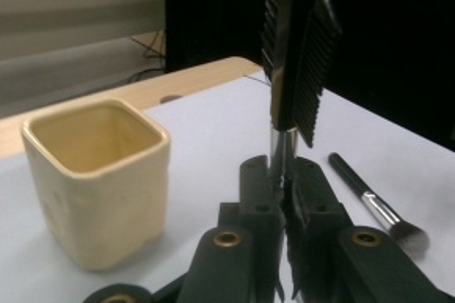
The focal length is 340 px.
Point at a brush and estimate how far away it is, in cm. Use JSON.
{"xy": [410, 237], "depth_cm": 34.3}
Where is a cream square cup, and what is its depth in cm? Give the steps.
Pixel: (98, 146)
Edges: (86, 103), (128, 256)
Size in pixels = √((128 − 86)² + (256 − 103)²) = 159 px
Actual size ≈ 12.7 cm
Distance from the camera = focal length × actual size ÷ size in pixels = 340 × 12.7 ÷ 159 = 27.2 cm
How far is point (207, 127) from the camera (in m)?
0.461
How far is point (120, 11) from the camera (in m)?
1.553
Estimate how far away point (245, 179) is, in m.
0.093
